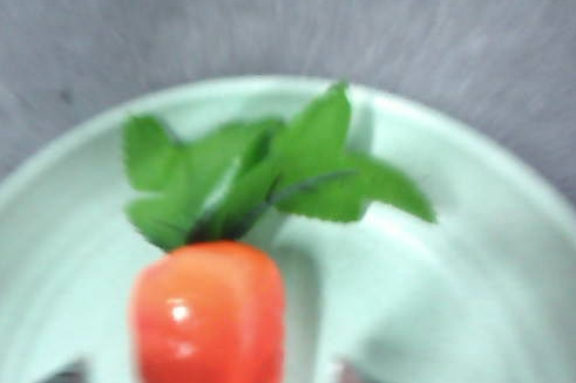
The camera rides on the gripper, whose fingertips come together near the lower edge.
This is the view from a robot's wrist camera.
The plate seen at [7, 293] — how far ahead of the fingertips along the approach axis? about 5cm
Under 3cm from my fingertips to the carrot? yes
which direction should the robot hand go, and how much, to face the plate straight on 7cm left, 0cm up
